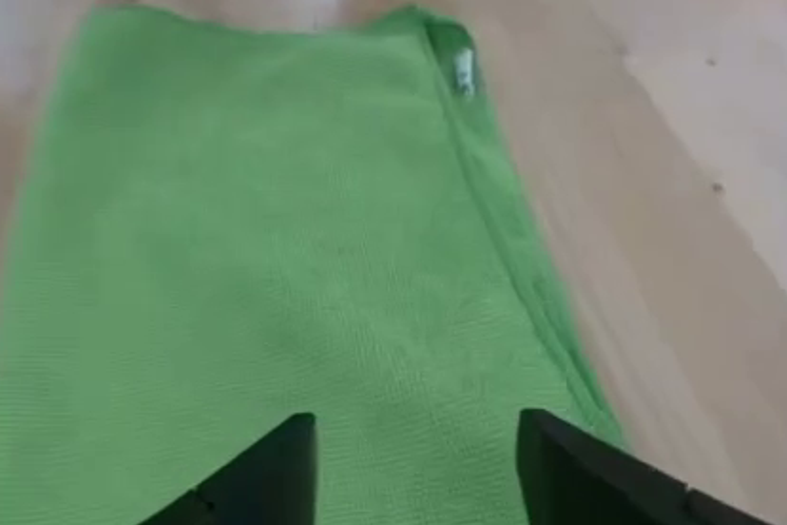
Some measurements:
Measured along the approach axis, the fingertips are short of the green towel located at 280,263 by 5.0 in.
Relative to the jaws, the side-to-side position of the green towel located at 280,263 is 1.5 in left.
